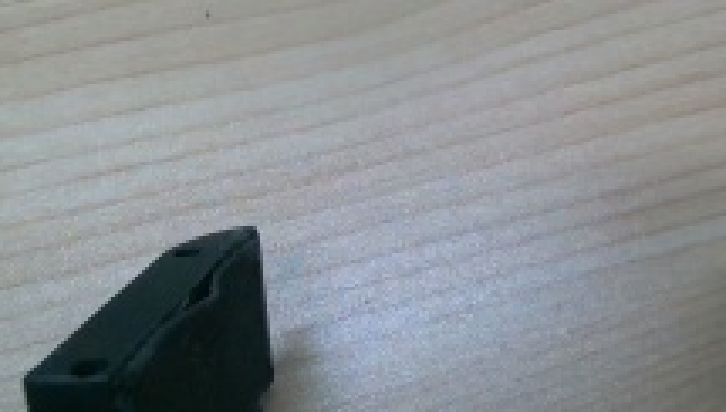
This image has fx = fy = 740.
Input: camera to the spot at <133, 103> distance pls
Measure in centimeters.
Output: Its depth is about 13.4 centimeters.
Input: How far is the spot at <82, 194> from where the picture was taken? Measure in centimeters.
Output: It's 12.5 centimeters away.
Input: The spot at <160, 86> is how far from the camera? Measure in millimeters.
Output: 135 millimeters, roughly.
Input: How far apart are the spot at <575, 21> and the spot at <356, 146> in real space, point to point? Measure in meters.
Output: About 0.048 meters apart.
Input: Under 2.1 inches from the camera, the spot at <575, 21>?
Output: No
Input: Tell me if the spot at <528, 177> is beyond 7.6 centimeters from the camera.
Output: Yes
